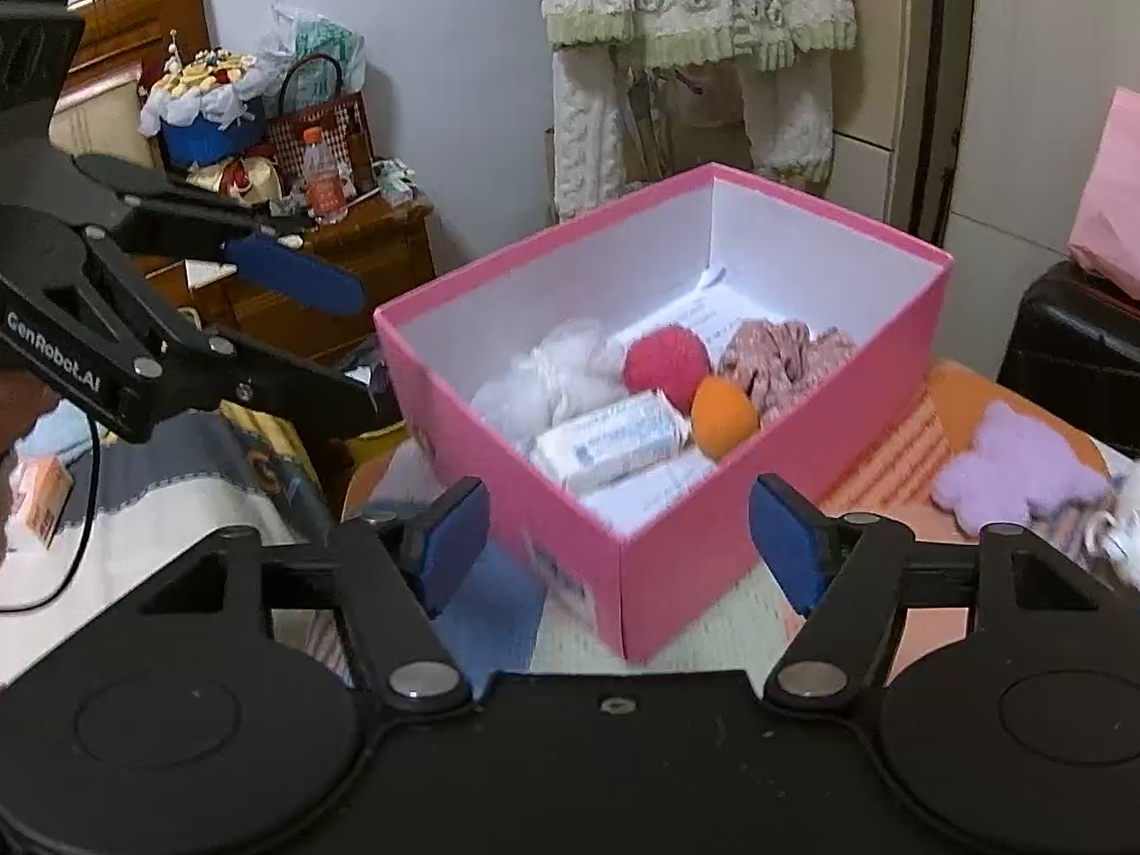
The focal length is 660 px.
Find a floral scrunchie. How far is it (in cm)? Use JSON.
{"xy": [783, 362], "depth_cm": 41.1}
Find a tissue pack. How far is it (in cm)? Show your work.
Pixel: (611, 450)
Edges: (597, 409), (626, 476)
Size in pixels = sqrt((626 - 597)^2 + (476 - 409)^2) = 73 px
Real size ≈ 4.4 cm
Distance from the camera = focal length * real size / size in pixels = 660 * 4.4 / 73 = 39.8 cm
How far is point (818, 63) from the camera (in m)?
1.132
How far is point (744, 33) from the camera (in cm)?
95.8
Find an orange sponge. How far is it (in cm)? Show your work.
Pixel: (721, 416)
Edges: (691, 436), (745, 393)
Size in pixels = sqrt((745 - 691)^2 + (436 - 393)^2) = 69 px
Real size ≈ 4.1 cm
Distance from the camera = focal length * real size / size in pixels = 660 * 4.1 / 69 = 39.2 cm
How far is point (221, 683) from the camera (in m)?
0.049
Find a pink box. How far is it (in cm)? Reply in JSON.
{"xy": [699, 578], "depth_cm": 28.2}
